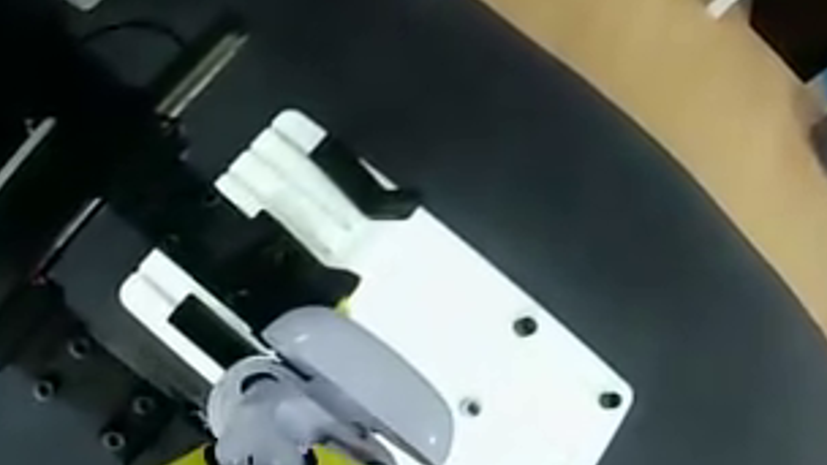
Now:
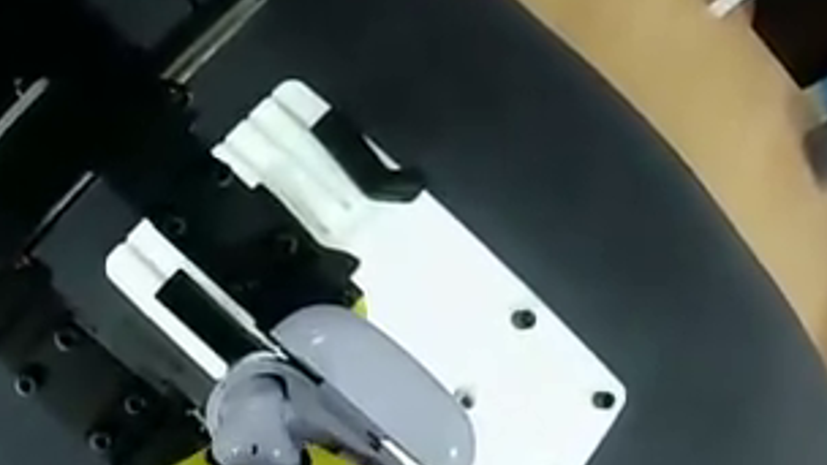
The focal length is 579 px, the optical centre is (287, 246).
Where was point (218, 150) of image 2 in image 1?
[222, 181]
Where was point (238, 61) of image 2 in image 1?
[235, 94]
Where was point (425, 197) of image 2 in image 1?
[421, 213]
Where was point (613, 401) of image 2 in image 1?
[620, 401]
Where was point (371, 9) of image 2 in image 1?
[362, 37]
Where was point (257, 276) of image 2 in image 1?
[247, 284]
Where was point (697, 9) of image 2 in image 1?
[694, 12]
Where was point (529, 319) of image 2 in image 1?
[530, 326]
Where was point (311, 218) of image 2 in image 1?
[313, 241]
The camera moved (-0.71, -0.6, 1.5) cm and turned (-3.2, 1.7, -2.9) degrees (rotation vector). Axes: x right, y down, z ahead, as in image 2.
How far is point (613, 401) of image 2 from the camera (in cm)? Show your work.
Match in image 1: (620, 401)
Lens distortion: too large to triangulate
Estimated depth ≈ 30.9 cm
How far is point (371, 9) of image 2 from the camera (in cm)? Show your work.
Match in image 1: (362, 37)
Lens distortion: too large to triangulate
Estimated depth ≈ 35.9 cm
